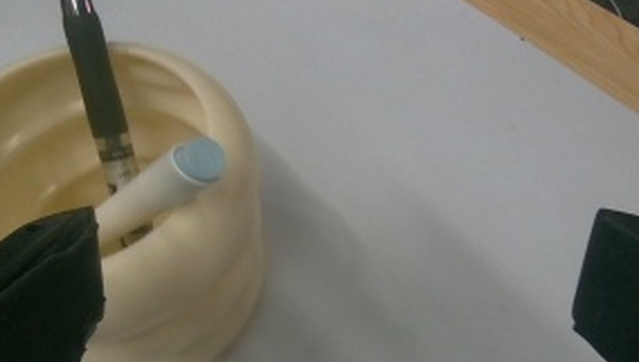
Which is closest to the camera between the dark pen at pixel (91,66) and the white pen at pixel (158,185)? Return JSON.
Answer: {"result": "white pen"}
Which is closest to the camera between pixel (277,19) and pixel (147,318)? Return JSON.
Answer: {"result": "pixel (147,318)"}
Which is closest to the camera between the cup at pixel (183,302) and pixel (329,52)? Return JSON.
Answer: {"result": "cup at pixel (183,302)"}
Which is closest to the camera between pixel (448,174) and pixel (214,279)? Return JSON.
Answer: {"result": "pixel (214,279)"}
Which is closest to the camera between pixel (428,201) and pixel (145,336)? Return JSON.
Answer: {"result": "pixel (145,336)"}
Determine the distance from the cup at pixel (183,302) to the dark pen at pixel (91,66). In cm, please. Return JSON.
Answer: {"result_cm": 7.8}
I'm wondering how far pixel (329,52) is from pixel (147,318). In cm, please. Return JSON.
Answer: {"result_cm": 21.4}
